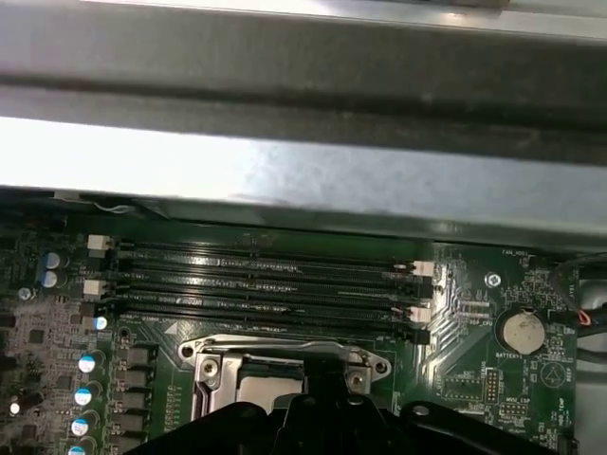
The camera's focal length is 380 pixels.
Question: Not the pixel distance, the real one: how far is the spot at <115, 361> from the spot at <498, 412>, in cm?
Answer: 18.8 centimetres

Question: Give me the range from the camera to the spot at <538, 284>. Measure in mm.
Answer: 184 millimetres

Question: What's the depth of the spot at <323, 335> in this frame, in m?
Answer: 0.181 metres

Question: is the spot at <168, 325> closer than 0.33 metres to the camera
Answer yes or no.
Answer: Yes

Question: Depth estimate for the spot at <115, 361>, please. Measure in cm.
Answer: 18.1 centimetres

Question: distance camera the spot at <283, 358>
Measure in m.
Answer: 0.177 metres

